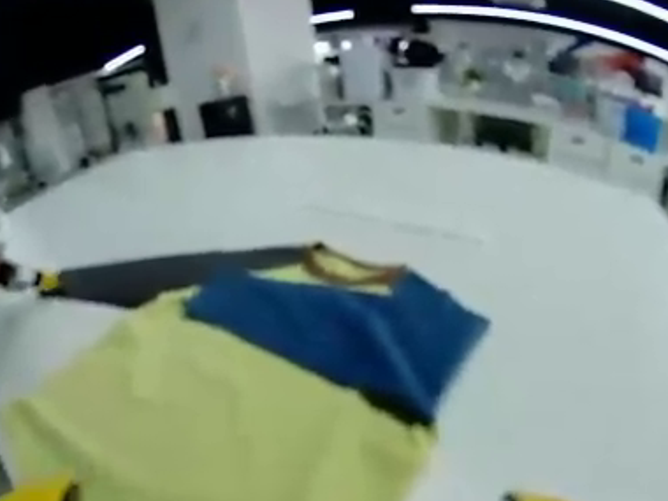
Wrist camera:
1. Not the pixel distance, the real one: how far is the spot at (x=44, y=102) from the spot at (x=466, y=294)?
642.5 cm
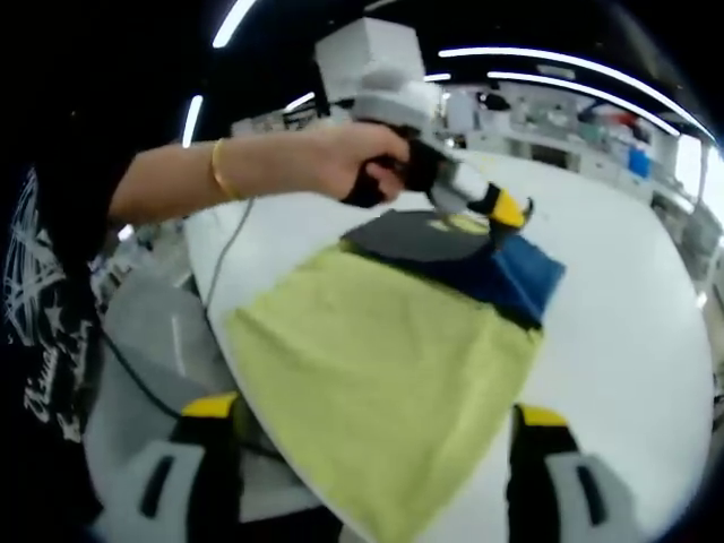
2. Not the pixel distance, the real one: how far is the spot at (x=430, y=309) from the spot at (x=466, y=359)?
7.6 cm
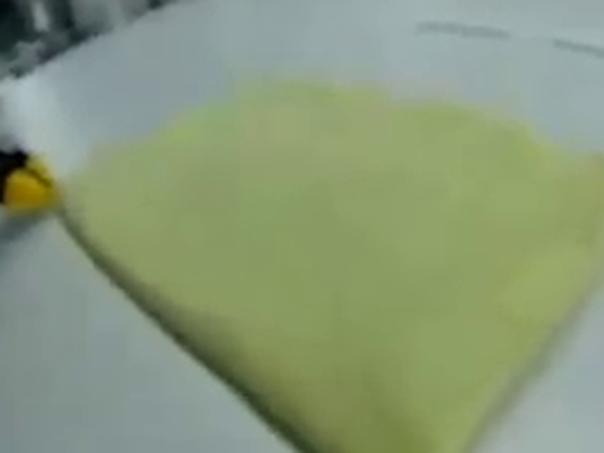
3. Not the pixel distance, the real one: how far is the spot at (x=151, y=401) from the spot at (x=459, y=183)?
17.1 cm
